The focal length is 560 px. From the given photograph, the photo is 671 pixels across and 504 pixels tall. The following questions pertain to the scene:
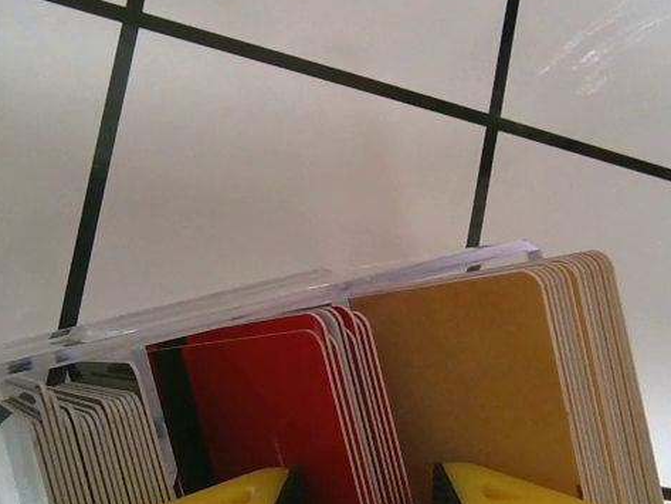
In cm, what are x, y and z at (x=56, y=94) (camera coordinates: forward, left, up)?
(13.7, 6.6, 3.7)

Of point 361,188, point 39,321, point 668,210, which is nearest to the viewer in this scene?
point 39,321

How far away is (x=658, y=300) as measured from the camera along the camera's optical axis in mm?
173

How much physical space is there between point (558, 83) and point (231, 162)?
10.0 centimetres

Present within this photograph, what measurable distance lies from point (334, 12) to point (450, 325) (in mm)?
103

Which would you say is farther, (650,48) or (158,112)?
(650,48)

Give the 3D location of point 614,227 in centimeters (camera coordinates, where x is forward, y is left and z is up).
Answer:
(17.0, -8.6, 0.7)

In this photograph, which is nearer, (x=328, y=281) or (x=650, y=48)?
(x=328, y=281)

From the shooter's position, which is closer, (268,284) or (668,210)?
(268,284)

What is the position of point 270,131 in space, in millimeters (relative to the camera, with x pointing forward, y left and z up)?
(148, 17, 31)

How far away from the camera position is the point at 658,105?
17.7 cm

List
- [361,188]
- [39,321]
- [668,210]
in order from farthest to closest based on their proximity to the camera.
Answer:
[668,210]
[361,188]
[39,321]

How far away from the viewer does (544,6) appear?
0.556 ft

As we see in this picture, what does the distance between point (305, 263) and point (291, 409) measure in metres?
0.063

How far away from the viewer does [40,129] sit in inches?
5.34

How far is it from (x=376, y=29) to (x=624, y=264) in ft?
0.337

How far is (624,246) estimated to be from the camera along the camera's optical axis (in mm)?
171

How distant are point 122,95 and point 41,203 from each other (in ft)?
0.106

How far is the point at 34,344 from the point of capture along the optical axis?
13.2cm

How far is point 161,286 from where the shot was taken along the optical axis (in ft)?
0.457

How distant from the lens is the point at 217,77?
146mm

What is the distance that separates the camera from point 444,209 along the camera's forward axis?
0.518 feet
